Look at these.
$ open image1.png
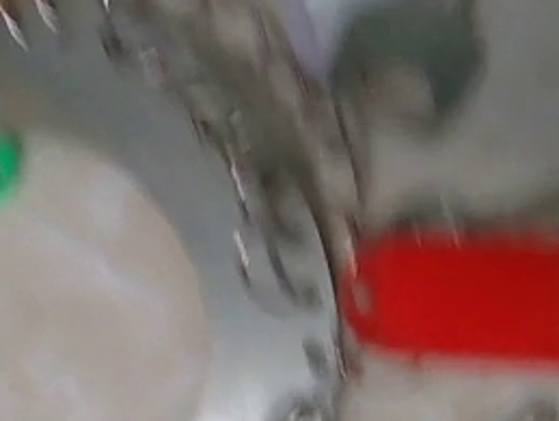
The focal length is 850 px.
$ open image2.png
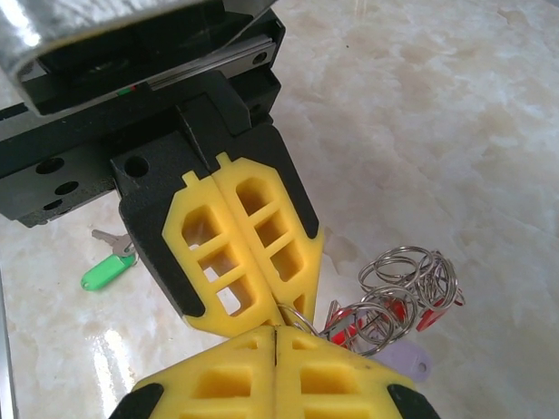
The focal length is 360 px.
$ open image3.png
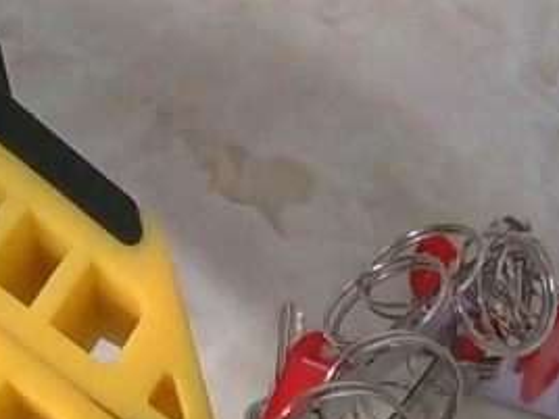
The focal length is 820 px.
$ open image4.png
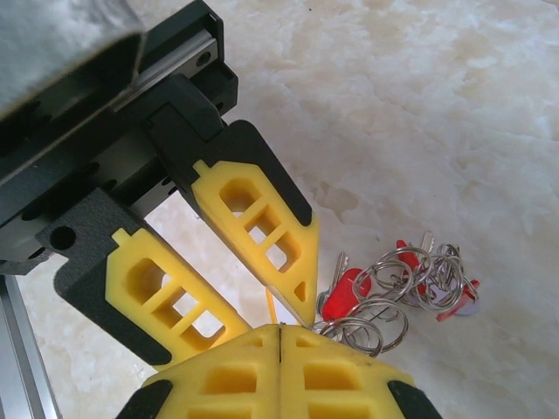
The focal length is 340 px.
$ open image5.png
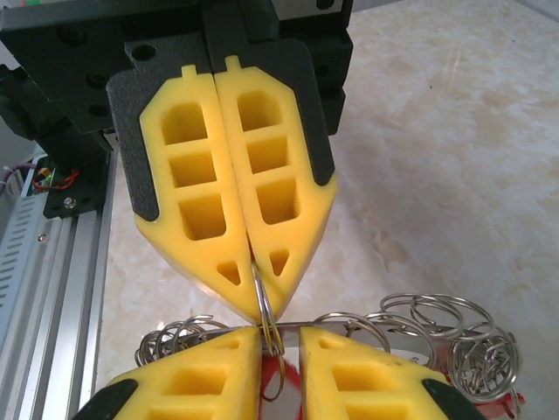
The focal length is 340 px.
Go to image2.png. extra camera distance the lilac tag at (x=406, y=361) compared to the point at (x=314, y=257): 141 millimeters
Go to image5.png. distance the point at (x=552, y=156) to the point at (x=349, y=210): 232 millimeters
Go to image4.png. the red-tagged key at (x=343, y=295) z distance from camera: 246 millimeters
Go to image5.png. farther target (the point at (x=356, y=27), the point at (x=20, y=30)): the point at (x=356, y=27)
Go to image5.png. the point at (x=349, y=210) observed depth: 360 millimeters
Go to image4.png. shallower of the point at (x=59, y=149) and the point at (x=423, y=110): the point at (x=59, y=149)
